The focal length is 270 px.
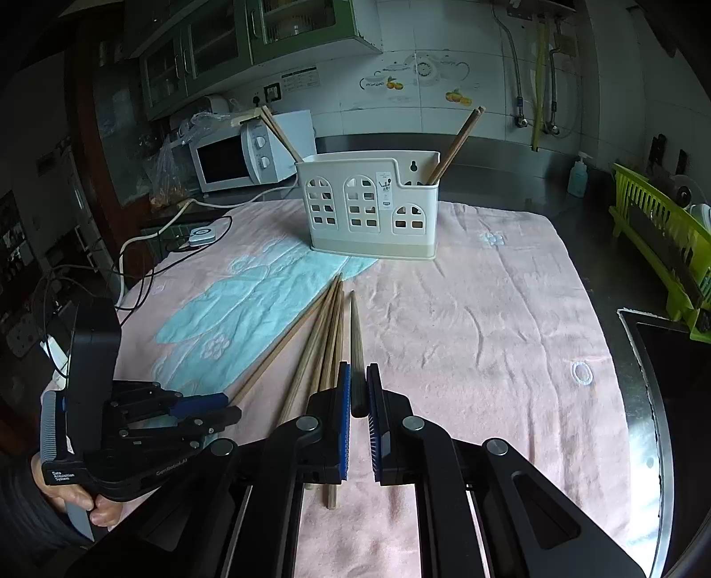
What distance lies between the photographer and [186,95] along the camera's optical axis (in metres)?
0.722

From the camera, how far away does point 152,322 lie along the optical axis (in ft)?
1.096

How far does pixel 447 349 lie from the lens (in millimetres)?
251

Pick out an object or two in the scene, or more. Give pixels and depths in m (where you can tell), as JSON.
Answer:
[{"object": "green glass-fronted wall cabinets", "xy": [249, 40]}, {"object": "lime-green plastic dish rack", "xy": [678, 302]}, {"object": "fruit-decorated white wall tiles", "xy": [417, 80], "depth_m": 0.760}, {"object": "white microwave oven", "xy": [231, 160], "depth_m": 0.842}]

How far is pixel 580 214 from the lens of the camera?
53.0 centimetres

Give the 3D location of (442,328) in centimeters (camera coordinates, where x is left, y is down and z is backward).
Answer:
(-9.1, 2.7, -27.2)

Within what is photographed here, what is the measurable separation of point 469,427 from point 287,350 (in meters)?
0.190

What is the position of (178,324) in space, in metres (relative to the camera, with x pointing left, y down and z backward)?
(0.246, 0.031, -0.324)

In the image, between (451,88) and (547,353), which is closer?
(547,353)

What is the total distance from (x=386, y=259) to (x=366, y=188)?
0.345 feet

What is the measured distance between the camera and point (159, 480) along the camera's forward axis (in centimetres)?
10.5

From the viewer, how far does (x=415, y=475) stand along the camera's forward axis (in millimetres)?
60

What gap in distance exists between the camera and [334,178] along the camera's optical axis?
1.097 feet

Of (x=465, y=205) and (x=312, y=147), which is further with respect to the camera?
(x=312, y=147)

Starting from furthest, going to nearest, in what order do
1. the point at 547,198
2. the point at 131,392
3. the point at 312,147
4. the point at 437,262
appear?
1. the point at 312,147
2. the point at 547,198
3. the point at 437,262
4. the point at 131,392

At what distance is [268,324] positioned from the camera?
30.7 cm

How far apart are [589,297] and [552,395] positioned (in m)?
0.215

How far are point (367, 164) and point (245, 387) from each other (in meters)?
0.287
